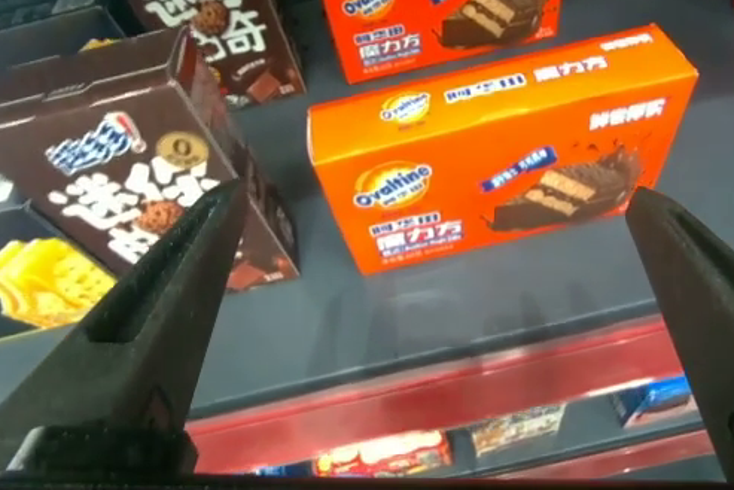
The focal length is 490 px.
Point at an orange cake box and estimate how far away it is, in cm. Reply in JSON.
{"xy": [511, 148], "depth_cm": 23.2}
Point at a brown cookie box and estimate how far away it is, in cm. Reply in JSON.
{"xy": [131, 163], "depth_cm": 20.4}
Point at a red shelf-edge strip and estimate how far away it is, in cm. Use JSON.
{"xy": [548, 386], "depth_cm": 26.7}
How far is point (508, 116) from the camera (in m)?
0.217
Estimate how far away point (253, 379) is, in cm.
27.2
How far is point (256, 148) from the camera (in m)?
0.382
